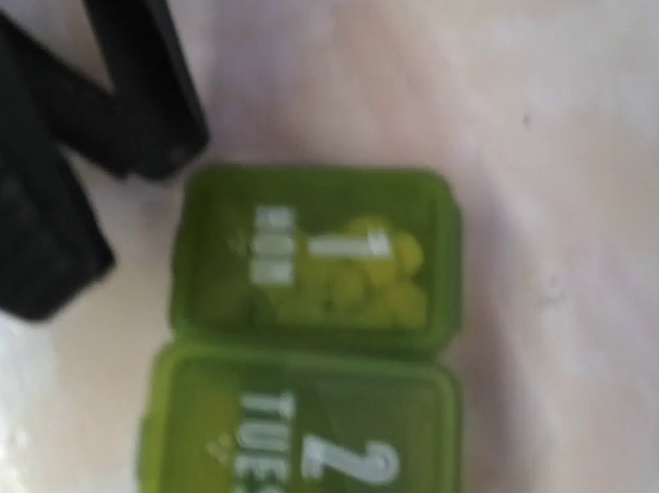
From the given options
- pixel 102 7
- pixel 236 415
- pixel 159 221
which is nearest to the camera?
pixel 236 415

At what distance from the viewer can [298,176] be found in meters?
0.101

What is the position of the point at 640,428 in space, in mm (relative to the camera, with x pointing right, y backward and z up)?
(53, -107, -31)

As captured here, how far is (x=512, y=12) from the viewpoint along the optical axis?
14.0cm

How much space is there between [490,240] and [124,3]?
2.94 inches

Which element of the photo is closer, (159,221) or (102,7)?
(102,7)

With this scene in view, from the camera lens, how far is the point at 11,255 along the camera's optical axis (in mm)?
76

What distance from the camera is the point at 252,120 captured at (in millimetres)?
133

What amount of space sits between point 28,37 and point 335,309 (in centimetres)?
8.0

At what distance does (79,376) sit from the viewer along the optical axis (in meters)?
0.117

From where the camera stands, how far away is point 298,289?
0.305 feet

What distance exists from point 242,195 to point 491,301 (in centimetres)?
4.8

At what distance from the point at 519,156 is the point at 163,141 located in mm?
66

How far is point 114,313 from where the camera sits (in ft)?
0.396

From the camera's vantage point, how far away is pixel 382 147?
0.129 metres

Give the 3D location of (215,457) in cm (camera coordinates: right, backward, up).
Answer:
(-1.4, -7.9, -2.5)

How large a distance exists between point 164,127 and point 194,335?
1.63 inches

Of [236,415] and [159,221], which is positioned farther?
[159,221]

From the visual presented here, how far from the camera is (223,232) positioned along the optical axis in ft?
0.320

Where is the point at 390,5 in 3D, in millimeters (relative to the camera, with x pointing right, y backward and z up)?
(13, -142, 52)

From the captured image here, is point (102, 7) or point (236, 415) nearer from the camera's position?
point (236, 415)

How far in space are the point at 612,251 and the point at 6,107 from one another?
0.101 m

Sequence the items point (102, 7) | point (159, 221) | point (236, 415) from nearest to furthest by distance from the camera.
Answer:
point (236, 415) < point (102, 7) < point (159, 221)
